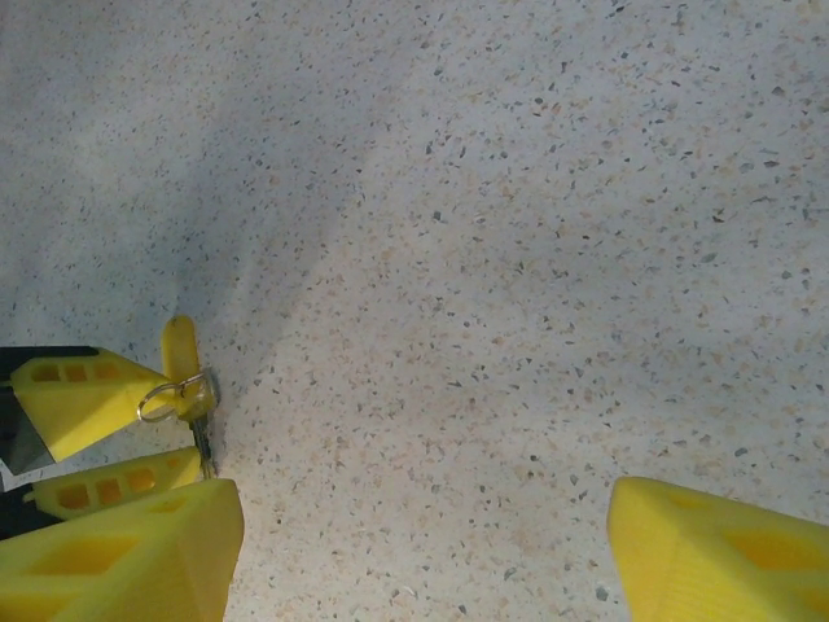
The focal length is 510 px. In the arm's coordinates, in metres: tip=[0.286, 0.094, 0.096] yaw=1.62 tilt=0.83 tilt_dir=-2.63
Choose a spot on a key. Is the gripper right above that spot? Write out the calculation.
Key: at (204, 434)
Where the gripper would land: (537, 481)
Gap right in the picture: about -0.156 m
Gap up in the picture: about 0.019 m
Picture right, in the arm's axes = (cos(yaw), sin(yaw)) = (cos(1.62), sin(1.62)) = (-0.049, 0.999)
Picture up, in the arm's axes = (-sin(yaw), cos(yaw)) = (-0.999, -0.049)
Move = gap right * picture right + gap up * picture up = -0.156 * (-0.049, 0.999) + 0.019 * (-0.999, -0.049) = (-0.011, -0.157) m
Goal = tip + move = (0.286, 0.094) + (-0.011, -0.157) = (0.275, -0.063) m
Distance to move = sqrt((-0.011)^2 + (-0.157)^2) = 0.157 m
Lined up (within 0.02 m)? 0.157 >= 0.02, so no
